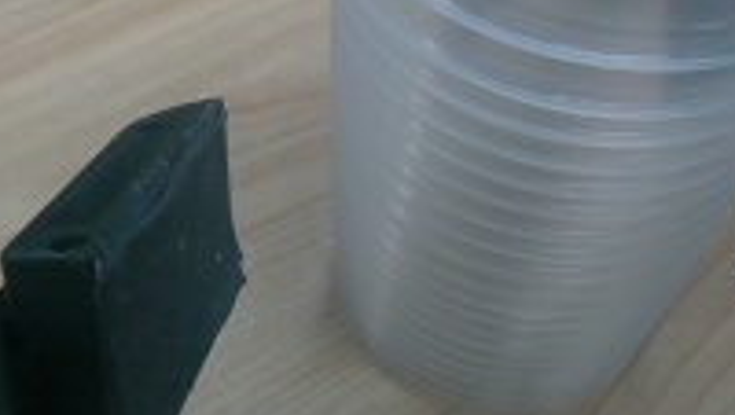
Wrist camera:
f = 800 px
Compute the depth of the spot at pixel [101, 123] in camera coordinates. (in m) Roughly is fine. 0.20 metres
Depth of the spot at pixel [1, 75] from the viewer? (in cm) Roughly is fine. 21 centimetres
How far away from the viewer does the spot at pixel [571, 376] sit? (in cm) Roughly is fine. 15 centimetres
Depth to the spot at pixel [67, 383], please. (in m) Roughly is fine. 0.07 metres
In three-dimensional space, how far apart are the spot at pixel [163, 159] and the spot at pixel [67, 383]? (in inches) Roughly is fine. 1 inch
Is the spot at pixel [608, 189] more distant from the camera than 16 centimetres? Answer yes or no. No
